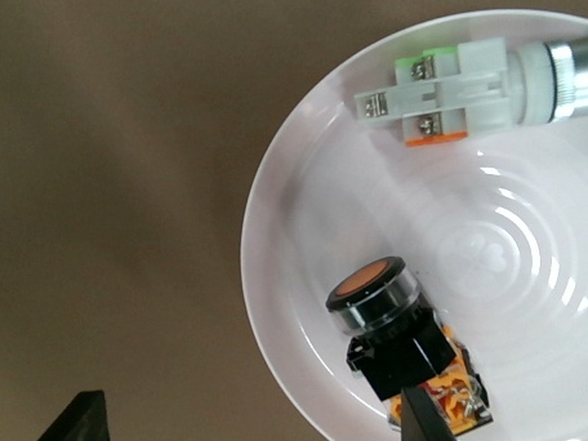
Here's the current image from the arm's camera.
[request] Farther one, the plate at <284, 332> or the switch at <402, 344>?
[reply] The plate
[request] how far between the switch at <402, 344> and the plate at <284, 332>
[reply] 5.3 cm
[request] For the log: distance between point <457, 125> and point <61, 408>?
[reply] 23.5 cm
